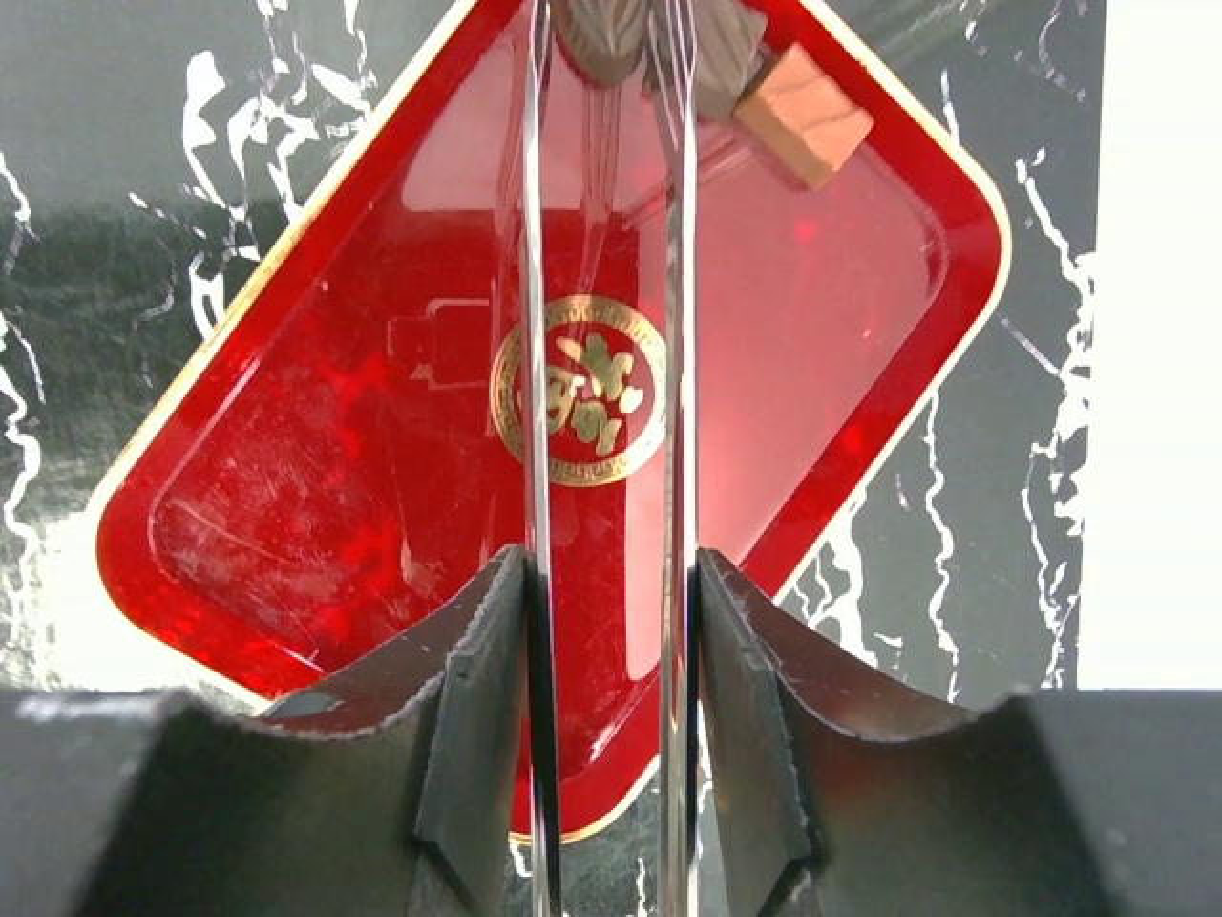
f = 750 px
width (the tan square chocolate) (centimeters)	3.2
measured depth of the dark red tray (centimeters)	20.6
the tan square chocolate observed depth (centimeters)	20.5
